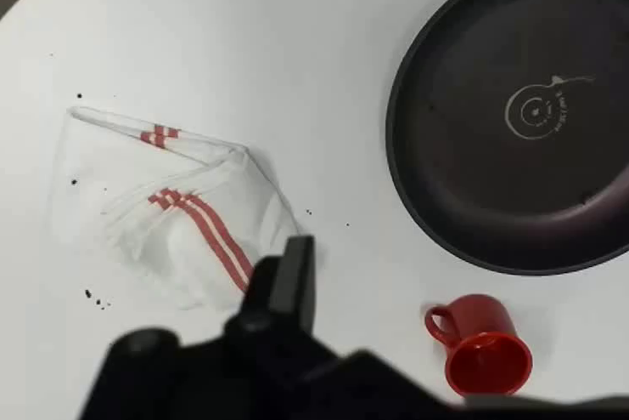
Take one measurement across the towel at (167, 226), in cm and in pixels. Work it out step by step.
Real size: about 17.0 cm
Opposite edges: (152, 287), (192, 134)
Apparent size = sqrt((192 - 152)^2 + (287 - 134)^2) = 158 px
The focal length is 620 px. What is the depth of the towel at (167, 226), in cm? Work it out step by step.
Depth = focal length * real size / apparent size = 620 * 17.0 / 158 = 66.7 cm
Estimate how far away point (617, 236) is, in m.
0.64
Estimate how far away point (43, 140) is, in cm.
62.7
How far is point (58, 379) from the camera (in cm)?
75.4
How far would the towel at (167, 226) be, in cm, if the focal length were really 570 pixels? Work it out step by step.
Depth = focal length * real size / apparent size = 570 * 17.0 / 158 = 61.3 cm
